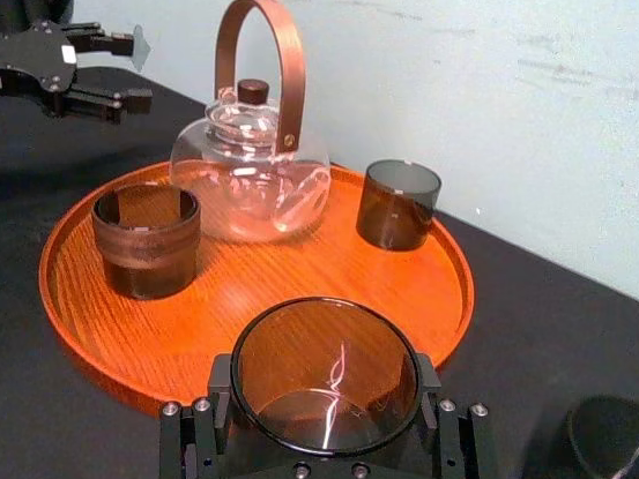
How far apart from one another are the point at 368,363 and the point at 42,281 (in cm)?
22.9

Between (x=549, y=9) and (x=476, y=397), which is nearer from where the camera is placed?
(x=476, y=397)

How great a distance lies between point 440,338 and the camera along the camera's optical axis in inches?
12.49

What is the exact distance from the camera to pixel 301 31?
0.541 meters

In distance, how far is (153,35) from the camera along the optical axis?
72.7 cm

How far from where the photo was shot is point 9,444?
221mm

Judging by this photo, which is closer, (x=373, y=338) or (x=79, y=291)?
(x=373, y=338)

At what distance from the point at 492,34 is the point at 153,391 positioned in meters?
0.395

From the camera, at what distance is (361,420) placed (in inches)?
7.71

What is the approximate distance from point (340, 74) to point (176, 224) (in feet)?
1.042

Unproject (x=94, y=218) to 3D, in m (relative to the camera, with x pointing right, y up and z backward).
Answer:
(-0.146, 0.013, -0.288)

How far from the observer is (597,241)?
40.6cm

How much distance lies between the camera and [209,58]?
25.90 inches

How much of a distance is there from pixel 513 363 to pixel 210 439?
0.774 ft

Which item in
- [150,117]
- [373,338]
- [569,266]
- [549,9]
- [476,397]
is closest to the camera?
[373,338]

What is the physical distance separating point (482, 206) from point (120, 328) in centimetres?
35.5

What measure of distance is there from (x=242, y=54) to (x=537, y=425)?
0.552 m

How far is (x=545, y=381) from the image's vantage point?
0.301 metres

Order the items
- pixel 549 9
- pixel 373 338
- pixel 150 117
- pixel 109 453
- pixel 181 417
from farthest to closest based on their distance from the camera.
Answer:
pixel 150 117
pixel 549 9
pixel 109 453
pixel 373 338
pixel 181 417

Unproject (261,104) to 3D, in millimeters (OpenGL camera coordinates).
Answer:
(-48, 111, -372)

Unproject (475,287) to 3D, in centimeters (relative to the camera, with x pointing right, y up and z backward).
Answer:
(12.8, -4.0, -38.0)

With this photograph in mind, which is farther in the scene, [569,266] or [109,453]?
[569,266]

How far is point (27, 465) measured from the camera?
0.214 m
